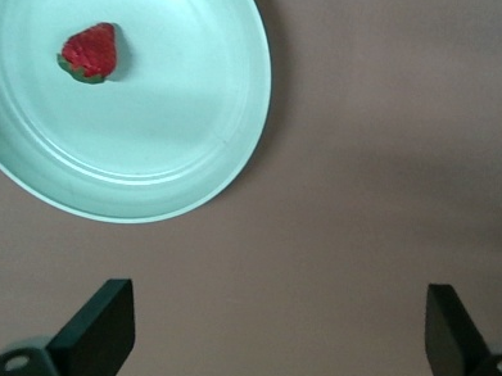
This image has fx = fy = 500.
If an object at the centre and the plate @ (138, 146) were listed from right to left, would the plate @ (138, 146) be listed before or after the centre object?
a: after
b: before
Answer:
a: after
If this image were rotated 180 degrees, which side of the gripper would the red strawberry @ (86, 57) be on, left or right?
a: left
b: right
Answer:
b: right
